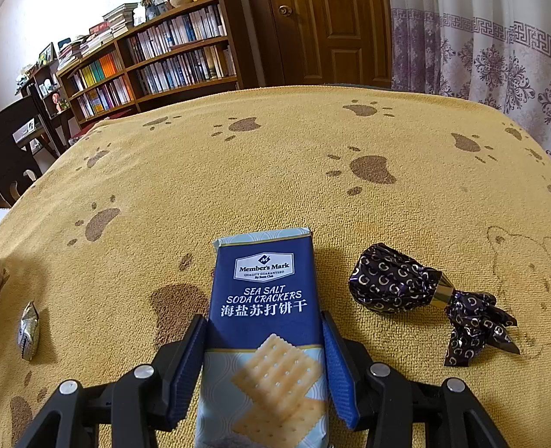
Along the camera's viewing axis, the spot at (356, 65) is 1.32 m out.
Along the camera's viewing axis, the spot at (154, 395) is 0.06 m out.
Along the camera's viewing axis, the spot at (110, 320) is 0.14 m out.
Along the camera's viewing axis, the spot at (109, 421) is 0.05 m out.
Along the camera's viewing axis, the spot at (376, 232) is 0.16 m out.
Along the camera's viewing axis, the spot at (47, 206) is 0.26 m out.
